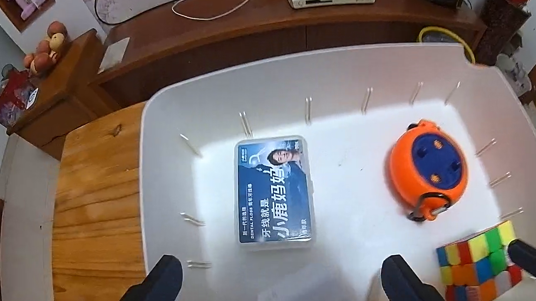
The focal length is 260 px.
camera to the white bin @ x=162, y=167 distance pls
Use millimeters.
168
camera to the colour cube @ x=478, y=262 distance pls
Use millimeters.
135
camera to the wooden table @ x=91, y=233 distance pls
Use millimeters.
222
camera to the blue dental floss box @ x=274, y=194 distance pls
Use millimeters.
185
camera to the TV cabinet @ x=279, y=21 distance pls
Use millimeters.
709
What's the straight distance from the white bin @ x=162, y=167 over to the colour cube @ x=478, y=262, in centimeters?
23.7
